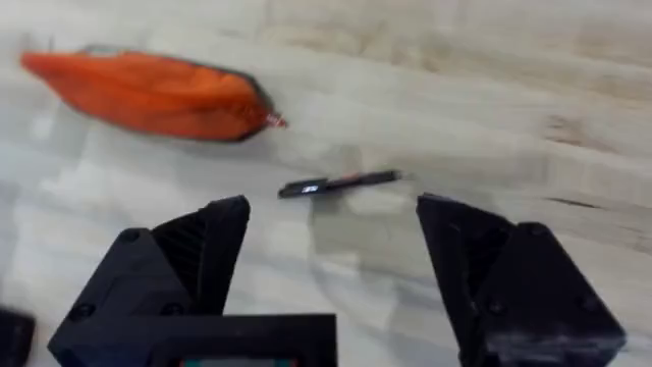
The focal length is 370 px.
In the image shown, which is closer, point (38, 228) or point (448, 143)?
point (448, 143)

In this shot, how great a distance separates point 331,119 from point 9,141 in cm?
39.1

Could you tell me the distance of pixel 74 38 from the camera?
441 mm

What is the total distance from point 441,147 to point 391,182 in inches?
2.54

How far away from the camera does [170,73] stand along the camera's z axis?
1.175 feet

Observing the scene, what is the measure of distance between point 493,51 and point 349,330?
0.34m

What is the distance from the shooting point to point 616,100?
1.237 feet

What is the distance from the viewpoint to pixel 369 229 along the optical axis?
0.40 m

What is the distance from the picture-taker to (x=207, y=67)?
0.39 meters

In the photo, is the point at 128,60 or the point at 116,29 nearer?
the point at 128,60

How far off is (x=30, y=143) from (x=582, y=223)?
0.63 m

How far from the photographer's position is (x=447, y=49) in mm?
396

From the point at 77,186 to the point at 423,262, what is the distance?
16.03 inches

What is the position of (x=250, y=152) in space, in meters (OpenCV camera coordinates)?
(-0.090, -0.029, 0.418)

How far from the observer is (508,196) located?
15.25 inches

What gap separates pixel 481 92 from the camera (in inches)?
15.41

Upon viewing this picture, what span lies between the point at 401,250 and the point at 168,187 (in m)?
0.27

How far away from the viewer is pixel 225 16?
422 mm

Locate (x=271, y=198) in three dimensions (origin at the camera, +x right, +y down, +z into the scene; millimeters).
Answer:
(-65, 22, 415)

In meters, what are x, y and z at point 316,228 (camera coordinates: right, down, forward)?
(-0.015, 0.056, 0.409)

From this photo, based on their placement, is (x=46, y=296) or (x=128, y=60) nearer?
(x=128, y=60)
